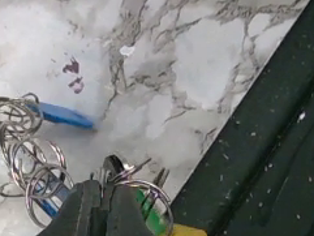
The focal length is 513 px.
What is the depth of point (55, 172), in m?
0.295
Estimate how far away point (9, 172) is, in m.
0.294
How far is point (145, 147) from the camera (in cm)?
29.5
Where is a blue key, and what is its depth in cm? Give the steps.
Pixel: (61, 116)
Edges: (31, 107), (92, 123)
Size in pixels = √((92 − 31)² + (123 − 107)²) = 63 px
Real size ≈ 3.7 cm
Depth = focal length × real size ÷ size in pixels = 513 × 3.7 ÷ 63 = 30.1 cm
